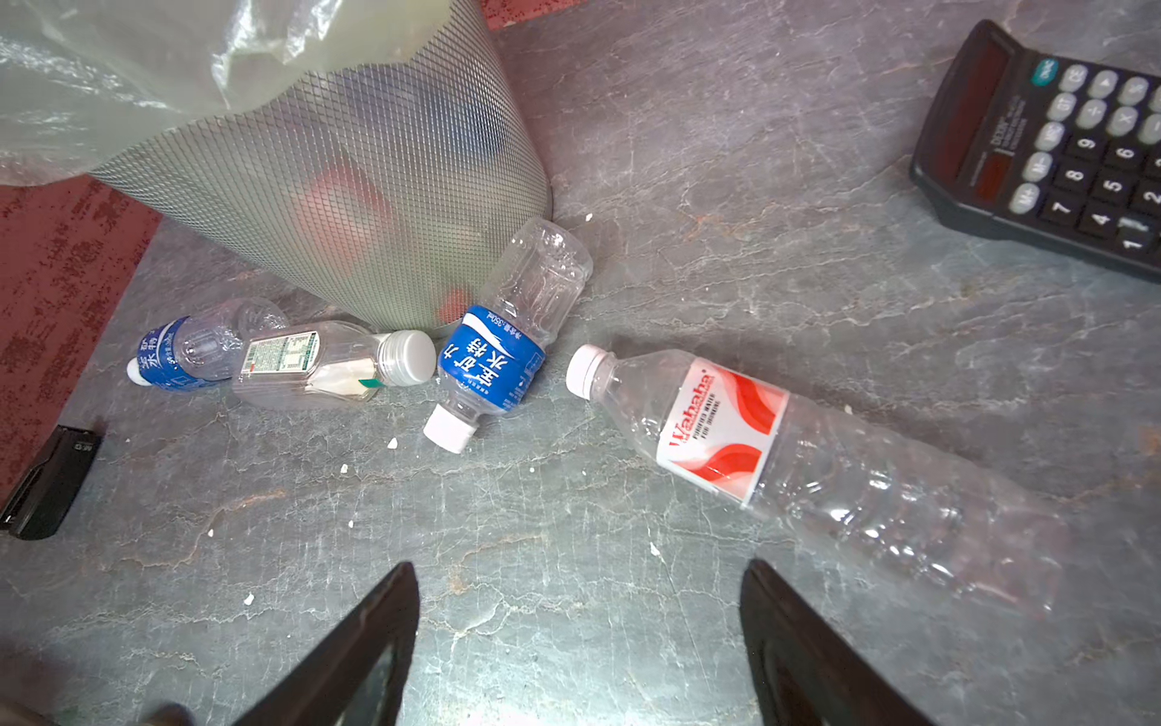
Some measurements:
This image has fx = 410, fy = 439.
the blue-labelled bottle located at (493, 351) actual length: 16.2 cm
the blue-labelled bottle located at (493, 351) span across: 5.9 cm
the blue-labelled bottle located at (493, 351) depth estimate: 26.2 cm
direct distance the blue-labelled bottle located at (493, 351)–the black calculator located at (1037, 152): 33.6 cm
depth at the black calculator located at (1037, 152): 23.3 cm
